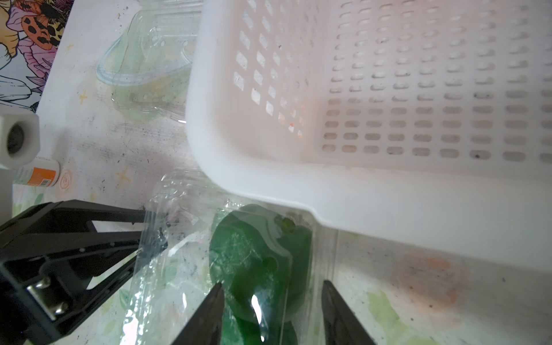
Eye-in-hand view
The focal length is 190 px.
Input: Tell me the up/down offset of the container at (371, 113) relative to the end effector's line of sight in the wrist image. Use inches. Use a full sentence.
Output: Viewed through the wrist-mounted camera, the container at (371, 113) is displaced vertically from the gripper's boresight by 2.5 inches up.
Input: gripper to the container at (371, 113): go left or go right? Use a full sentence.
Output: With the gripper as reference, the container at (371, 113) sits to the right.
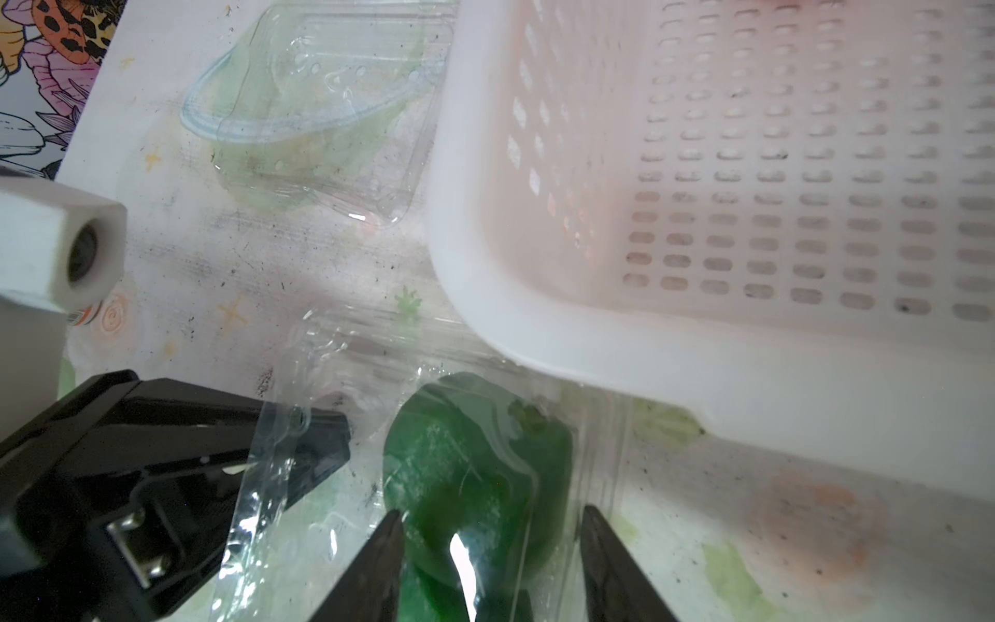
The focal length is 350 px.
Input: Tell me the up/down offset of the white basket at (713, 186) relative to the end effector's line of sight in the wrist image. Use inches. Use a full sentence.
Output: Viewed through the wrist-mounted camera, the white basket at (713, 186) is displaced vertically from the gripper's boresight by 2.7 inches up.
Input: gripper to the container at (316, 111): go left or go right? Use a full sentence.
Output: With the gripper as reference, the container at (316, 111) sits to the left.
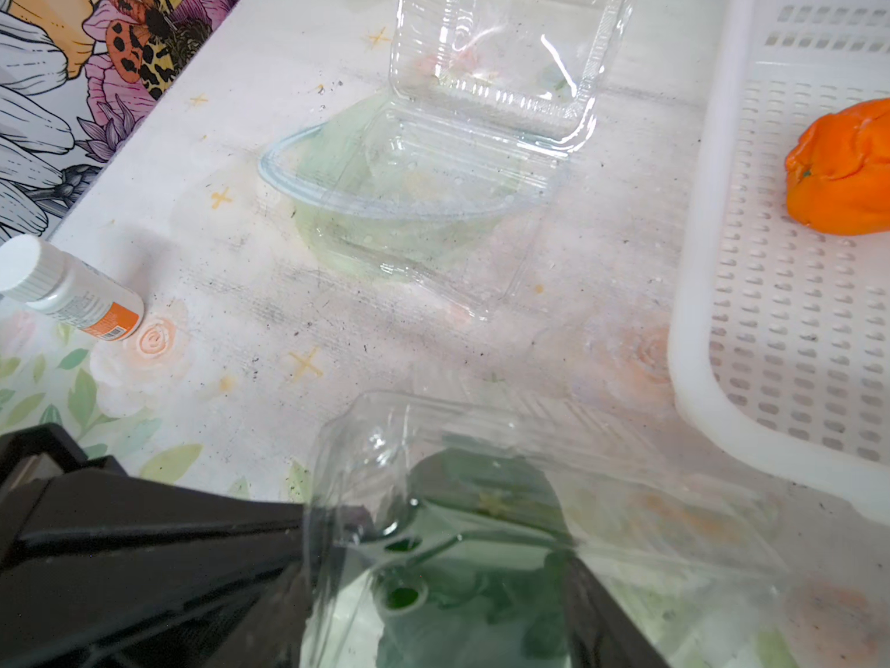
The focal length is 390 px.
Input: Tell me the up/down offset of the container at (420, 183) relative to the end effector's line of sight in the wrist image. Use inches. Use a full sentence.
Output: Viewed through the wrist-mounted camera, the container at (420, 183) is displaced vertically from the gripper's boresight by 2.4 inches up.
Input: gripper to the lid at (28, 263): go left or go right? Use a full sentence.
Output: With the gripper as reference, the lid at (28, 263) sits to the left.
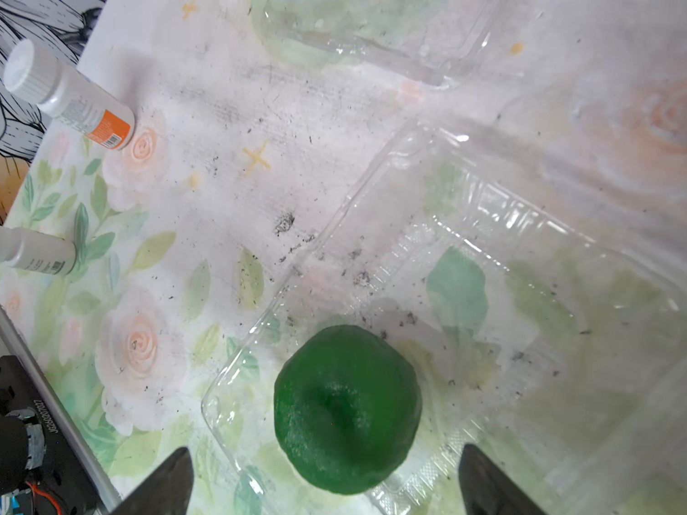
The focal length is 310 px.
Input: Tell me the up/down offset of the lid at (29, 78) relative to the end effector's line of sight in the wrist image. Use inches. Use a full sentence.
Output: Viewed through the wrist-mounted camera, the lid at (29, 78) is displaced vertically from the gripper's boresight by 4.5 inches up.
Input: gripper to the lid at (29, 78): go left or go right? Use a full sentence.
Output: With the gripper as reference, the lid at (29, 78) sits to the left.
